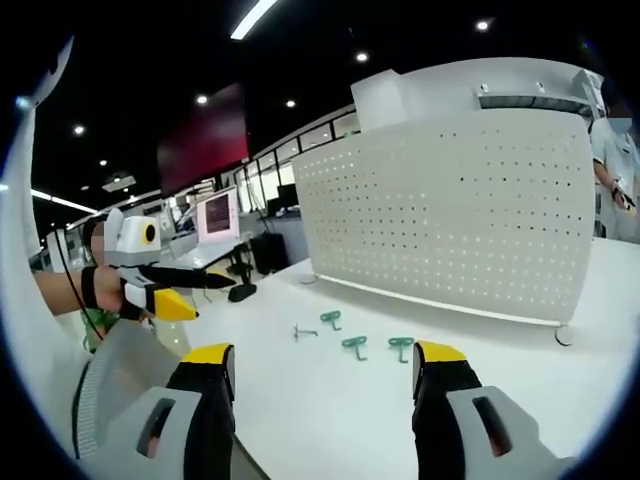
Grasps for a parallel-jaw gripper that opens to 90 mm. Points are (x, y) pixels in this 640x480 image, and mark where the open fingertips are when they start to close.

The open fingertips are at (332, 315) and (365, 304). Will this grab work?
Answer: No

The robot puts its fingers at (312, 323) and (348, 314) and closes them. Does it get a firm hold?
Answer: Yes

